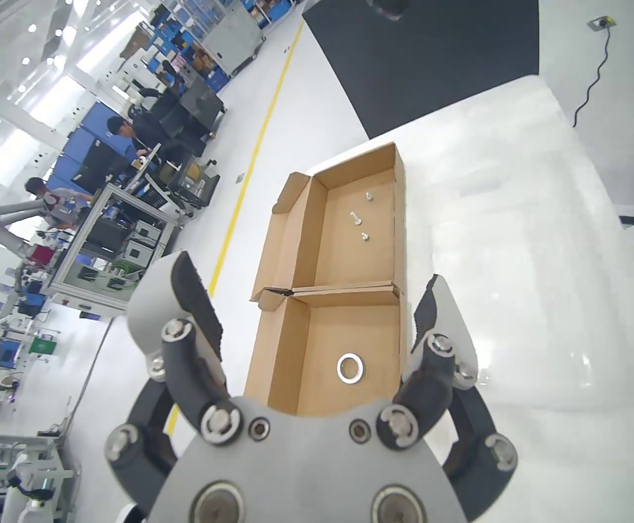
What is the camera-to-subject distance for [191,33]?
4568 millimetres

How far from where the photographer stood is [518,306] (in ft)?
1.042

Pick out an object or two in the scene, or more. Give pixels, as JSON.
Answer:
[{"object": "ring", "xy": [351, 369]}]

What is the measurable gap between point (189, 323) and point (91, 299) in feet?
10.029

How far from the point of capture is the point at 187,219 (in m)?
3.059

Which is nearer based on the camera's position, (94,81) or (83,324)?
(83,324)

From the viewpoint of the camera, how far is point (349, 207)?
57.9 cm

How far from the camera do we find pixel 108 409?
92.66 inches

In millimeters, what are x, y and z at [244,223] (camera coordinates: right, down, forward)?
(-599, -388, 2213)

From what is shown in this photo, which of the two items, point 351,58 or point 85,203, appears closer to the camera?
point 351,58

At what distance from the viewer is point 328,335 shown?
47.5 centimetres

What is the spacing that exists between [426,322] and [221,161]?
3661mm

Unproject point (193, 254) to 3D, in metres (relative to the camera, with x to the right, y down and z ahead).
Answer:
(-1.251, -0.112, 2.554)

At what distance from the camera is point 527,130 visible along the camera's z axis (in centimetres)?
40.1

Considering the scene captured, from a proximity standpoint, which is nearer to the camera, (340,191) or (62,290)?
(340,191)

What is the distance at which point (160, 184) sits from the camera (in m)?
2.915

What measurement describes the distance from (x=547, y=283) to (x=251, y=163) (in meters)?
2.816

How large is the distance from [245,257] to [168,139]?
83.11 inches
